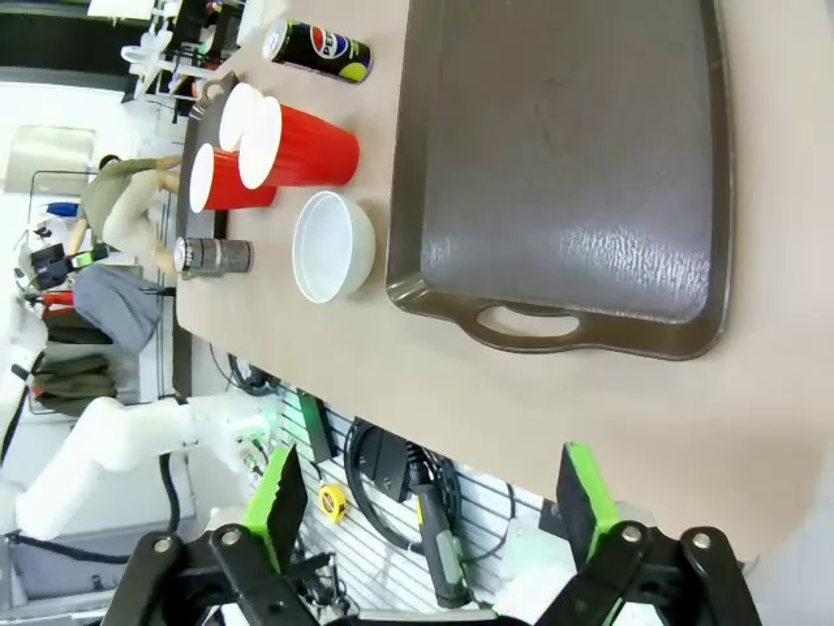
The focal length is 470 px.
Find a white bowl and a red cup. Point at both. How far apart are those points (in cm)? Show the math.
White bowl: at (334, 241), depth ≈ 48.8 cm
Red cup: at (215, 189), depth ≈ 54.8 cm
Gap across the image ≈ 19.1 cm
Depth gap = 54.8 - 48.8 = 6.0 cm
Straight-line distance = √(gap across the image² + depth gap²) = √(19.1² + 6.0²) = 20.0 cm
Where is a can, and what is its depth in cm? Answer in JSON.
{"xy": [300, 44], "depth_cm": 41.2}
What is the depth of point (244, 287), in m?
0.71
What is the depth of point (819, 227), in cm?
19.5
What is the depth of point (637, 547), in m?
0.08
